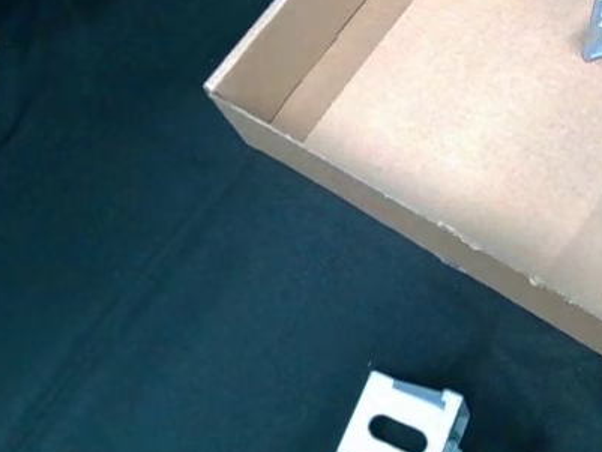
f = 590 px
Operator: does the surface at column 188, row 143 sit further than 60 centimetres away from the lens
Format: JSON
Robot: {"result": false}
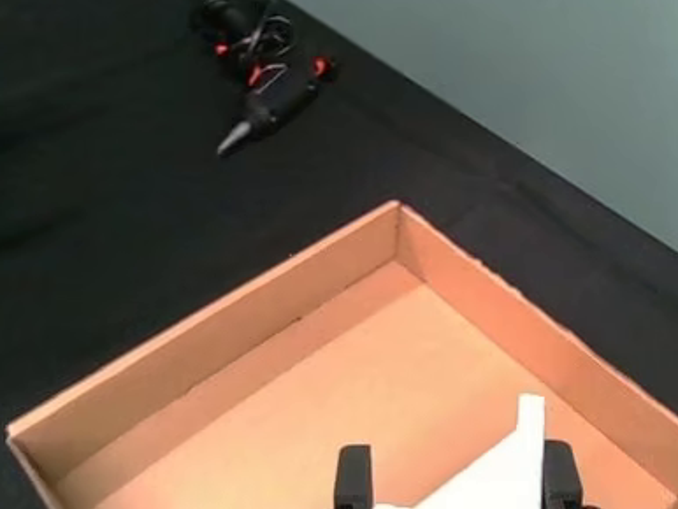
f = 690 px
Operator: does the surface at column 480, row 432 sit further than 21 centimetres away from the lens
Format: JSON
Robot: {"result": true}
